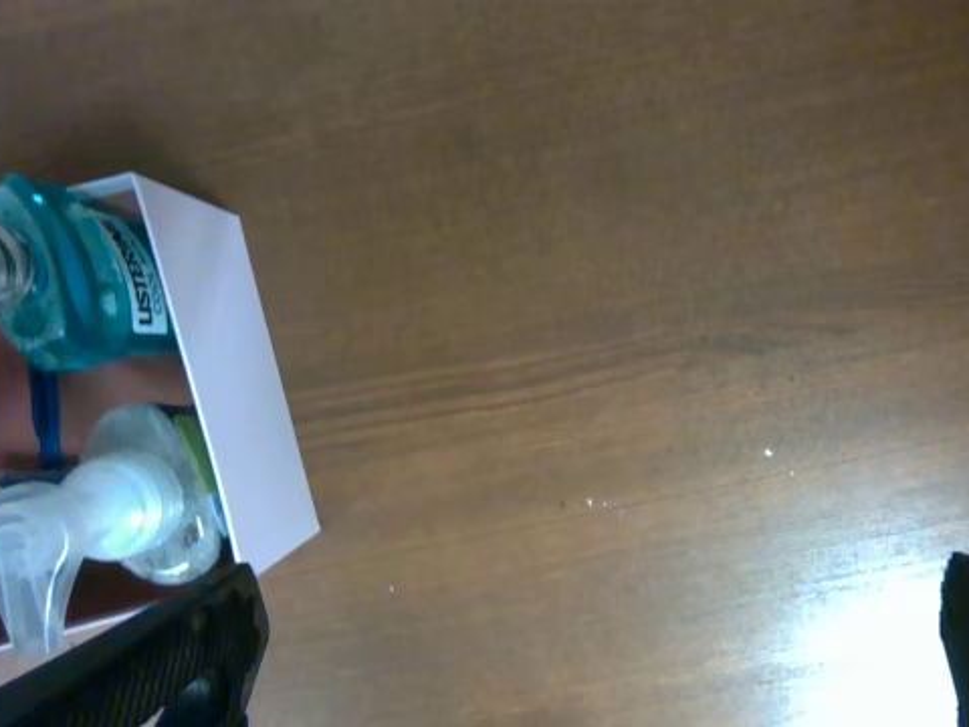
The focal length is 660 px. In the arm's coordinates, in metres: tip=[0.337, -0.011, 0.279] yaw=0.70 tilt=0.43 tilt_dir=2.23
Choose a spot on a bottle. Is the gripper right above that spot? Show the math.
Bottle: pixel (43, 261)
Going straight down, the gripper lands at: (569, 423)
Error right in the image ≈ -0.199 m
Error up in the image ≈ 0.071 m
Image right, in the arm's axes = (cos(yaw), sin(yaw)) = (cos(0.70), sin(0.70)) = (0.765, 0.644)
Image up, in the arm's axes = (-sin(yaw), cos(yaw)) = (-0.644, 0.765)
Move = error right · image right + error up · image up = -0.199 · (0.765, 0.644) + 0.071 · (-0.644, 0.765) = (-0.198, -0.074) m
New position = tip + move = (0.337, -0.011) + (-0.198, -0.074) = (0.139, -0.085) m
Length of the move = √((-0.198)² + (-0.074)²) = 0.211 m
Lined up (within 0.02 m)? 0.211 ≥ 0.02, so no
